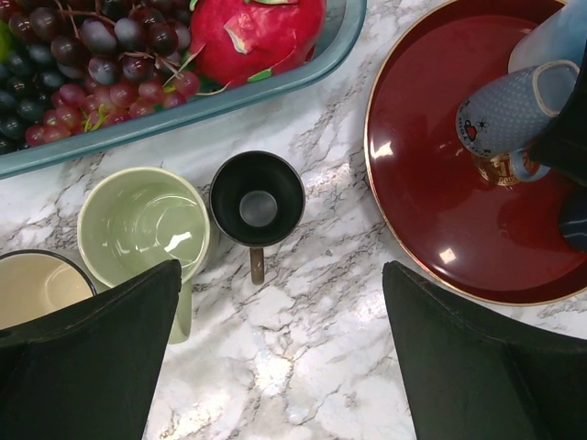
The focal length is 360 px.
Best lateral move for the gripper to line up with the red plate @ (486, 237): right.
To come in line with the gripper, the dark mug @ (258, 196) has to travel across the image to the right.
